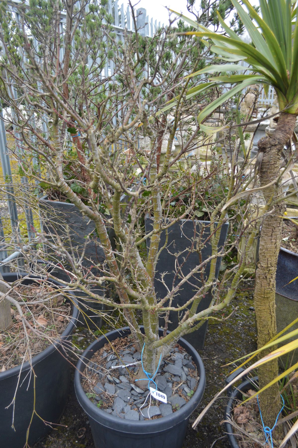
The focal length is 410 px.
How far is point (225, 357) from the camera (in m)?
2.223
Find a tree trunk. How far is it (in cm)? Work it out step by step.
Location: (270, 259)
Opposite edges: (265, 422), (283, 113)
Size in the image = sqrt((283 - 265)^2 + (422 - 113)^2) = 310 px
Physical size: about 105.7 cm
Distance = focal length * physical size / size in the image = 410 * 105.7 / 310 = 139.8 cm
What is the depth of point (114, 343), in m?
1.896
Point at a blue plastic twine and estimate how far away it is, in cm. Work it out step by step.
Location: (148, 372)
Opposite edges: (144, 342), (149, 390)
Size in the image = sqrt((149 - 144)^2 + (390 - 342)^2) = 48 px
Physical size: about 19.7 cm
Distance = focal length * physical size / size in the image = 410 * 19.7 / 48 = 168.3 cm
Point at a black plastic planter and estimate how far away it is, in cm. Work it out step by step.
Location: (78, 245)
Opposite edges: (61, 202), (101, 325)
Size in the image = sqrt((101 - 61)^2 + (325 - 202)^2) = 129 px
Physical size: about 71.7 cm
Distance = focal length * physical size / size in the image = 410 * 71.7 / 129 = 227.9 cm
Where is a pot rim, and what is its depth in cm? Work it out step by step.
Location: (138, 423)
Opposite edges: (75, 390), (201, 399)
Size in the image = sqrt((201 - 75)^2 + (399 - 390)^2) = 126 px
Physical size: about 45.0 cm
Distance = focal length * physical size / size in the image = 410 * 45.0 / 126 = 146.4 cm
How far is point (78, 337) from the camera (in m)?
2.328
